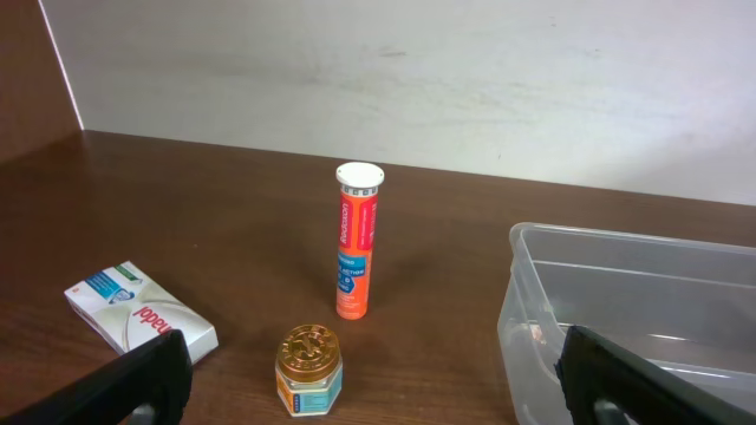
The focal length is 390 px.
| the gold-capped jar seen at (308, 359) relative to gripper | left by 4 cm; down by 11 cm; forward by 10 cm |
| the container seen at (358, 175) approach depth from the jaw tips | 19 cm |
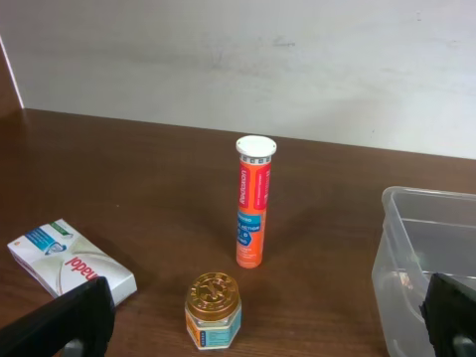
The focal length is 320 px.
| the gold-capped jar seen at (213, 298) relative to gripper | left by 4 cm; down by 11 cm; forward by 10 cm |
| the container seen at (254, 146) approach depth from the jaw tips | 19 cm |
